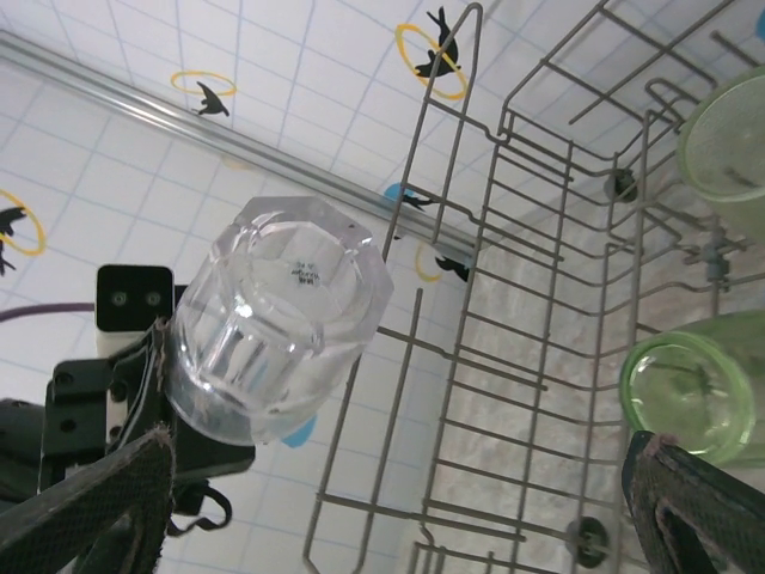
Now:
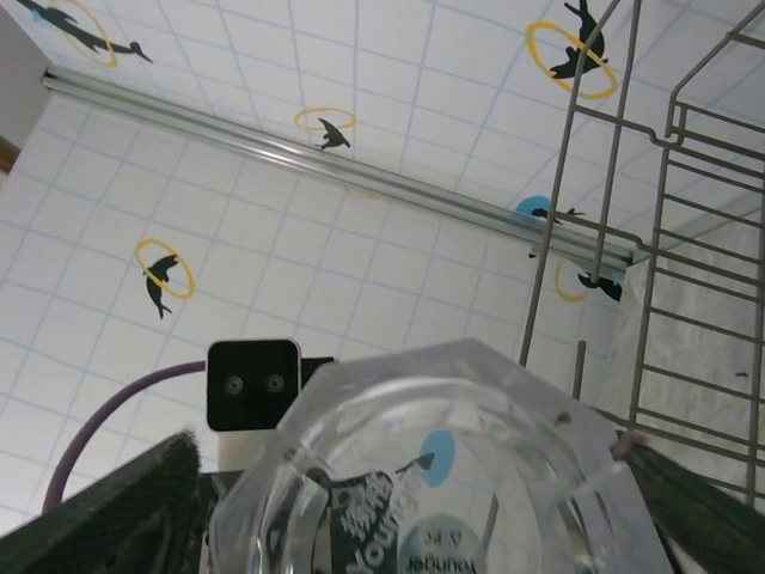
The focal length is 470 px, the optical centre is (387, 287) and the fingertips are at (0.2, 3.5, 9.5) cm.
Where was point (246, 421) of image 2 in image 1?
[127, 326]
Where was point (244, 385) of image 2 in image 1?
[127, 299]
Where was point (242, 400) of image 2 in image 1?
[125, 310]
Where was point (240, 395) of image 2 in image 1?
[124, 306]
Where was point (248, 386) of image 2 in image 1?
[130, 300]
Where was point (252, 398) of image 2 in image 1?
[133, 310]
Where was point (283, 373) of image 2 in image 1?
[160, 292]
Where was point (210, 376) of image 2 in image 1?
[100, 290]
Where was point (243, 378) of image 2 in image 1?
[127, 293]
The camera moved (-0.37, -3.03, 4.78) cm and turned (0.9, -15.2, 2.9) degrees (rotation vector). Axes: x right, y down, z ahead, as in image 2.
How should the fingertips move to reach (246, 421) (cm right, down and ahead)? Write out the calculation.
In image 1: (127, 326)
Lens distortion: small
With the camera's turn undone = (127, 326) rotated by (-0.9, 15.2, -2.9) degrees = (274, 338)
Disparity in y = 338 - 421 = -83 px
Pixels from centre = 338 - 287 = 51 px
Depth = (focal length · move down - pixels from centre · move ahead) / disparity = (470 · (-3.03) - 51 · 4.78) / (-83) = (-1424.1 - 243.78) / (-83) = -1667.88 / (-83) = 20.1 cm
Right of the camera = (x - centre x) · depth / focal length = (246 - 387) · 20.1 / 470 = -6.0 cm
Down from the camera = (y - centre y) · depth / focal length = (421 - 287) · 20.1 / 470 = 5.7 cm
Offset = (right, down, depth) - fingertips = (-6.0, 5.7, 20.1) - (0.2, 3.5, 9.5) = (-6.2, 2.2, 10.6) cm
Between the fingers? no
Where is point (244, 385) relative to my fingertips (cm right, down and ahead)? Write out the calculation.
In image 1: (127, 299)
Lens distortion: small
With the camera's turn undone = (127, 299) rotated by (-0.9, 15.2, -2.9) degrees = (273, 314)
Disparity in y = 314 - 385 = -71 px
Pixels from centre = 314 - 287 = 27 px
Depth = (focal length · move down - pixels from centre · move ahead) / disparity = (470 · (-3.03) - 27 · 4.78) / (-71) = (-1424.1 - 129.06) / (-71) = -1553.16 / (-71) = 21.9 cm
Right of the camera = (x - centre x) · depth / focal length = (244 - 387) · 21.9 / 470 = -6.7 cm
Down from the camera = (y - centre y) · depth / focal length = (385 - 287) · 21.9 / 470 = 4.6 cm
Offset = (right, down, depth) - fingertips = (-6.7, 4.6, 21.9) - (0.2, 3.5, 9.5) = (-6.9, 1.1, 12.4) cm
Between the fingers? no
